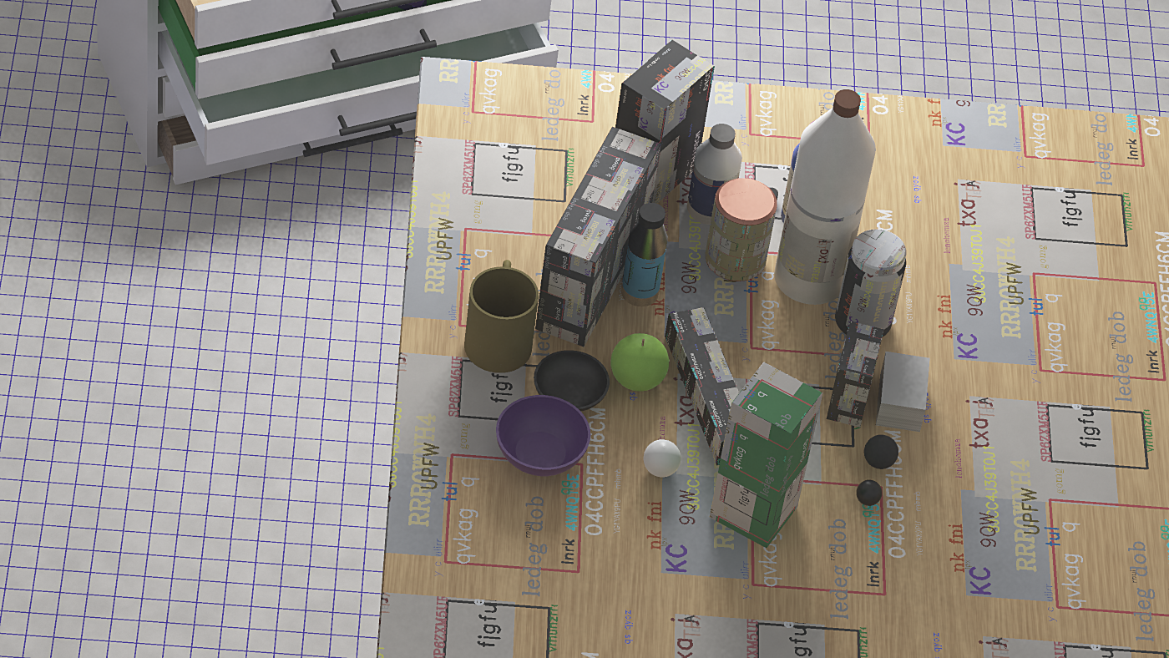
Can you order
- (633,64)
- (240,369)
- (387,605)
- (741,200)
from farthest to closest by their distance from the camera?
1. (633,64)
2. (240,369)
3. (741,200)
4. (387,605)

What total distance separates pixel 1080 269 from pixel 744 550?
621 millimetres

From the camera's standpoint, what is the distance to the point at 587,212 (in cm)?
427.1

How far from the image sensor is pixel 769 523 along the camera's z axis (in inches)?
162.94

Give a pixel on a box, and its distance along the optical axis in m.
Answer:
(854, 374), 4.231 m

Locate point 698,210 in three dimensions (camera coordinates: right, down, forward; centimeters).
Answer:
(13.8, -14.4, 446.8)

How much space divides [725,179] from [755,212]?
0.086m

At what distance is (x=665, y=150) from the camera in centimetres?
442.2

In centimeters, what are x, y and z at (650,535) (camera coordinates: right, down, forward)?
(7.5, 23.3, 417.0)

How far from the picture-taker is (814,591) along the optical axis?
13.584 ft

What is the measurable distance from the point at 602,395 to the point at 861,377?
29.9cm

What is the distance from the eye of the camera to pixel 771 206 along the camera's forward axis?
4.360m

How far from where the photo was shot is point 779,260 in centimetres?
440.3

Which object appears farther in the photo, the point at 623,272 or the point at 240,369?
the point at 240,369

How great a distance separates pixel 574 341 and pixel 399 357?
207 millimetres

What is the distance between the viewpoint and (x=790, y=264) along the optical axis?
437.9 cm

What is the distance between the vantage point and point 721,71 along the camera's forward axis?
5.912m

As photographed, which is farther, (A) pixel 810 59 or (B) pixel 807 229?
(A) pixel 810 59
